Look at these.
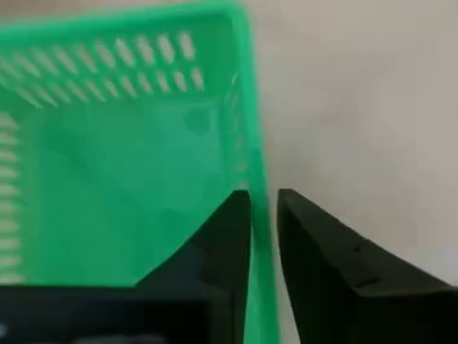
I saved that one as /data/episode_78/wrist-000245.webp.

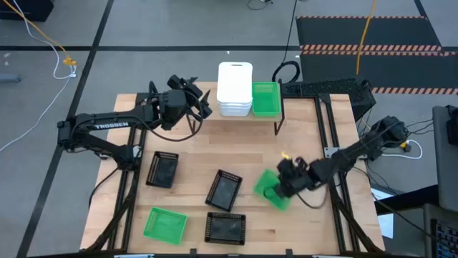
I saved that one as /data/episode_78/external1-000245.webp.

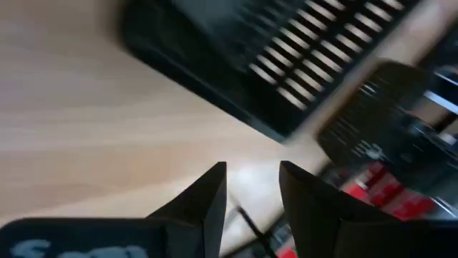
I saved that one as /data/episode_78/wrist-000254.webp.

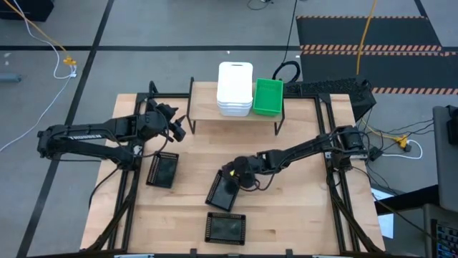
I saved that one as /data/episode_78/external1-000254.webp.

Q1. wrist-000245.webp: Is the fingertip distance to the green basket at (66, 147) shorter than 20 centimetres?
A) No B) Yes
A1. B)

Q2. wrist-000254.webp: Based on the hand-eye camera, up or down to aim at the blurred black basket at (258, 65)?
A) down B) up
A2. B)

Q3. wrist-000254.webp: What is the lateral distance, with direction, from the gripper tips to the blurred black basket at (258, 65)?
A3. 0.7 centimetres to the right

